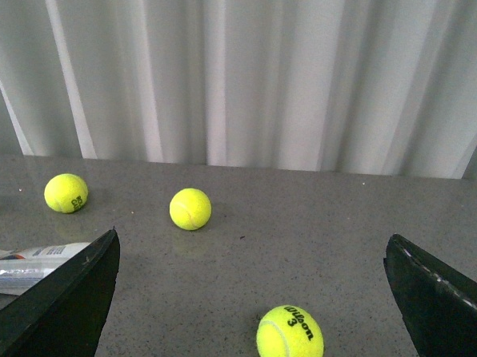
- How far is the tennis ball located at (289, 333) from me, looking through this camera? Answer in millimetres. No need to be exact. Say it as you would aloud.
- Three hundred ten millimetres
- how much do we shift the wrist sideways to center the fingers on the tennis ball located at (289, 333)
Answer in millimetres. No need to be exact. Say it as you would aloud.
- Right by fifty-eight millimetres
- Up or down from the gripper's aim in the wrist cam: how far to the tennis ball located at (289, 333)? Answer in millimetres. No need to be exact. Say it as you would aloud.
- Down by two hundred twenty-four millimetres
